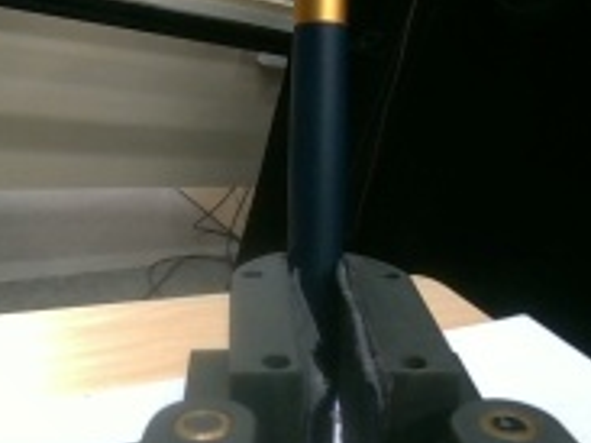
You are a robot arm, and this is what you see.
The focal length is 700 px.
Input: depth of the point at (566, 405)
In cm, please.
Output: The depth is 47.6 centimetres.
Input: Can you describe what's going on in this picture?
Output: A dark blue cylinder with a gold-coloured band stands between the grey jaws of a gripper. Below is a light wooden surface with something white on it. Behind are a pale wall area with some loose cables and a large black area on the right.
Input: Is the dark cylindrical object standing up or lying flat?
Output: It looks upright.
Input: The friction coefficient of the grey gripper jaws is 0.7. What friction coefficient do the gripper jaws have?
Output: The gripper jaws have a friction coefficient of 0.7.
